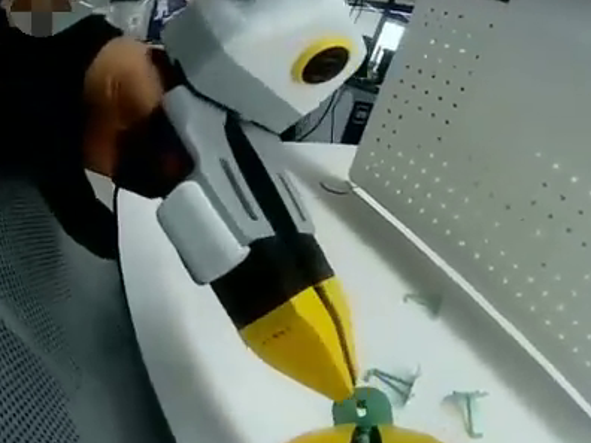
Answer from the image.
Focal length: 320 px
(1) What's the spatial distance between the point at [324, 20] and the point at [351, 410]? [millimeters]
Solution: around 151 mm
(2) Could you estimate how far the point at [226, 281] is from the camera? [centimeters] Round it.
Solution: around 10 cm
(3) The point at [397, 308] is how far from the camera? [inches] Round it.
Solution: around 12 in
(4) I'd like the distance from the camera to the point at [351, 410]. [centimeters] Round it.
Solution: around 11 cm
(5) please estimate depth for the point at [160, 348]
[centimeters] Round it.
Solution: around 22 cm
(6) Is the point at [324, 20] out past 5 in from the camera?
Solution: no
